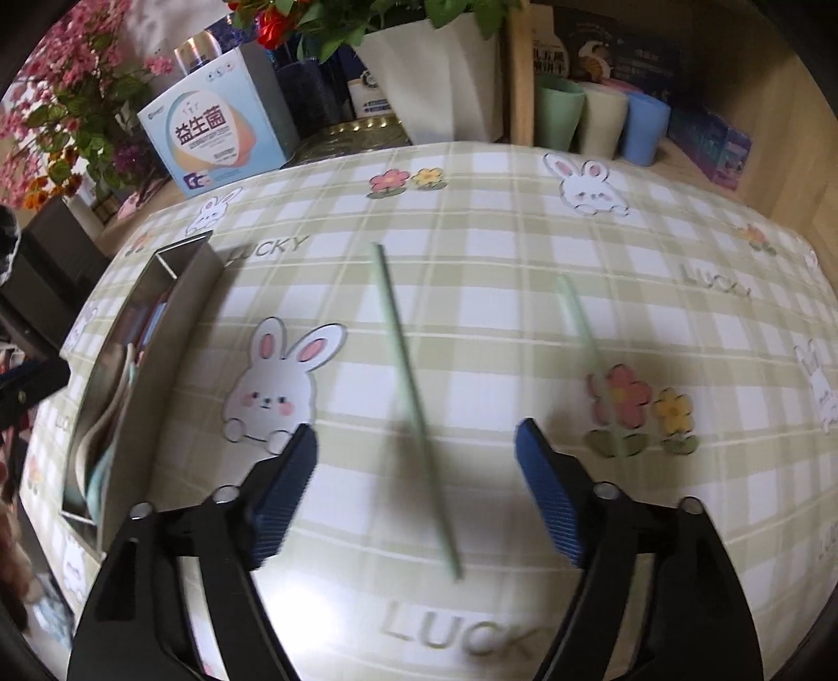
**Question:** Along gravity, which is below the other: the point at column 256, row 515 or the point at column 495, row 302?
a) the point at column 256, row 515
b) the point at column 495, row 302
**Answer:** b

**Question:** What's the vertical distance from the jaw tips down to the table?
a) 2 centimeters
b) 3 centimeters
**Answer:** b

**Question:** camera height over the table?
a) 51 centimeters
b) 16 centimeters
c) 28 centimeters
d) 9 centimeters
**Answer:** b

